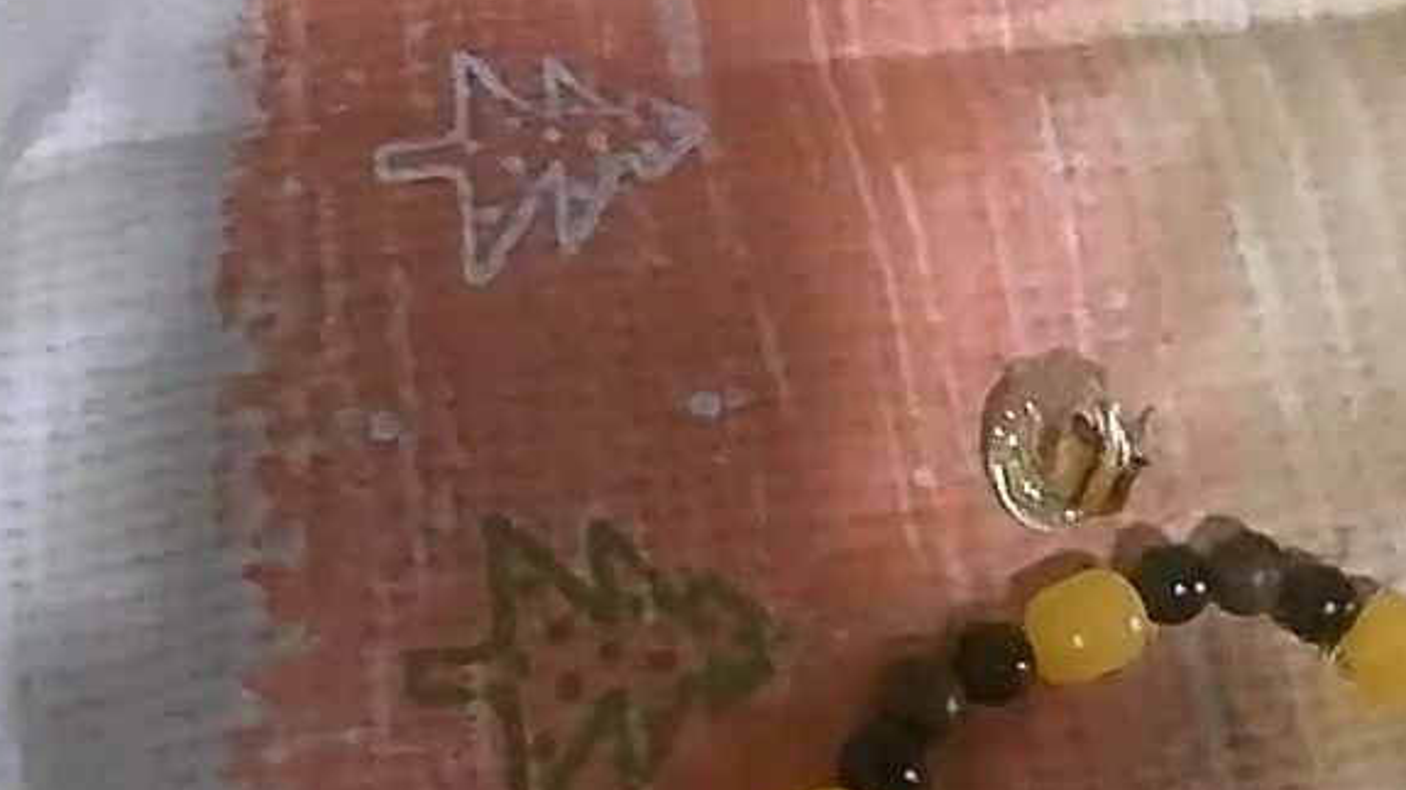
[request] Estimate the real-world distance between the small gold charm @ [1057, 439] and the striped bedcover @ [187, 62]. (in inches) Roughly is fine.
[reply] 5
[request] For a 0.4 inches opening, is the small gold charm @ [1057, 439] narrow enough? True or false?
[reply] false
